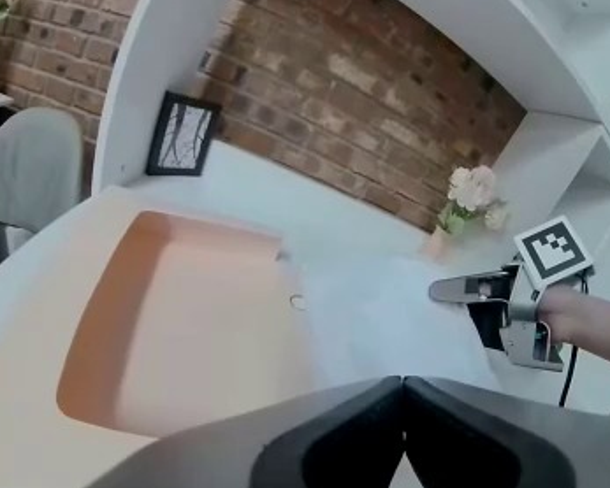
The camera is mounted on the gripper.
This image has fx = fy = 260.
Q: Distance between the surface at (561, 139) and the surface at (487, 220) please
I need it in meters.
A: It's about 0.253 meters.
Q: Tell me how far into the scene the surface at (429, 39) sits, measured from the camera. I need it in meters.
A: Maybe 0.489 meters.
Q: Could you check which is nearer to the camera, the surface at (287, 215) or the surface at (500, 327)?
A: The nearer one is the surface at (500, 327).
Q: How far is the surface at (173, 373) to the surface at (429, 39)? I need it in meters.
A: Straight line: 0.760 meters.
Q: Which has more distance from the camera: the surface at (561, 139) or the surface at (338, 125)?
A: The surface at (338, 125), I'd say.
Q: what is distance of the surface at (487, 220) to the camera
I need it in meters.
A: 0.427 meters, roughly.
Q: What's the z-distance of the surface at (173, 373) from the camera? I need it in meters.
A: Around 0.234 meters.
